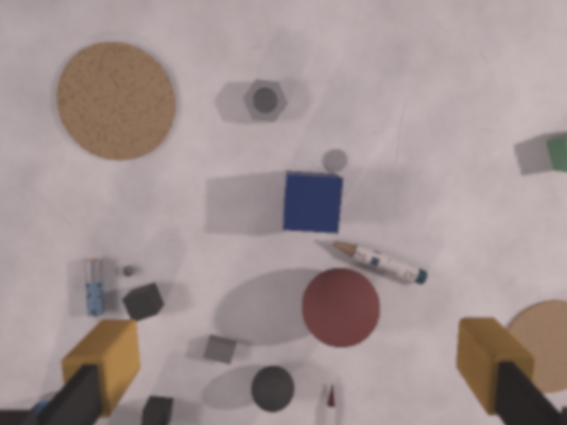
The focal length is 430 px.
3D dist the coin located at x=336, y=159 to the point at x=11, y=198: 28 cm
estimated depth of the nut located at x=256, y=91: 35 cm
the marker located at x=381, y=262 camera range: 38 cm
